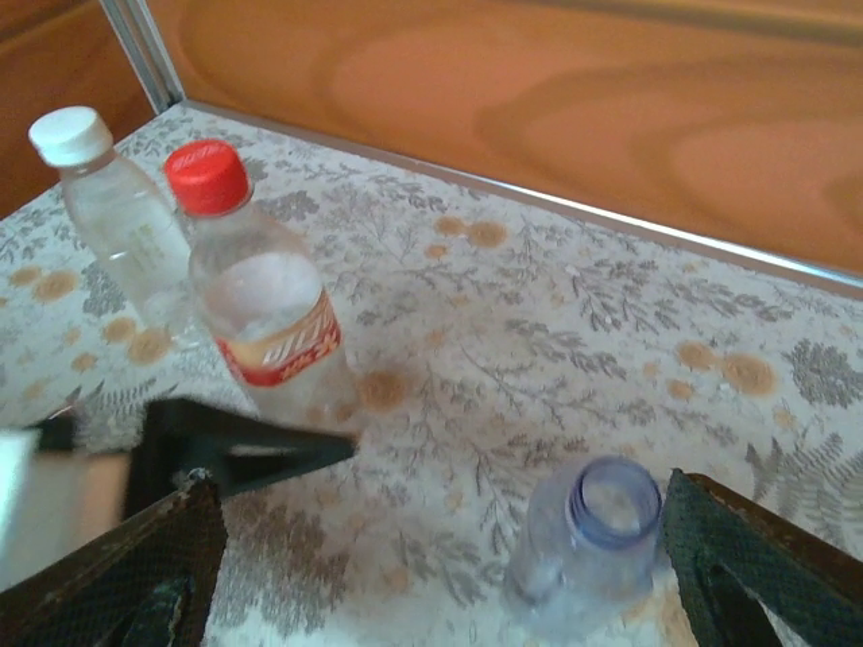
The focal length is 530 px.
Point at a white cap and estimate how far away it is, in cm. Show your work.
Pixel: (70, 135)
Edge pixels: (39, 152), (102, 120)
Apparent size = √((102 − 39)² + (152 − 120)²) = 71 px
Real size ≈ 4.0 cm
Distance from the camera = focal length × real size / apparent size = 530 × 4.0 / 71 = 29.9 cm
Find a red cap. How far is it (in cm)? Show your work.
Pixel: (205, 171)
Edge pixels: (195, 142), (219, 214)
Apparent size = √((219 − 195)² + (214 − 142)²) = 76 px
Real size ≈ 3.0 cm
Distance from the camera = focal length × real size / apparent size = 530 × 3.0 / 76 = 20.9 cm
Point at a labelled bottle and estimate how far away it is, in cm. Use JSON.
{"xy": [583, 560], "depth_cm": 18.4}
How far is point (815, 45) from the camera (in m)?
0.383
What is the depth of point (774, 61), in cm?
40.1
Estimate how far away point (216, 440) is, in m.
0.201
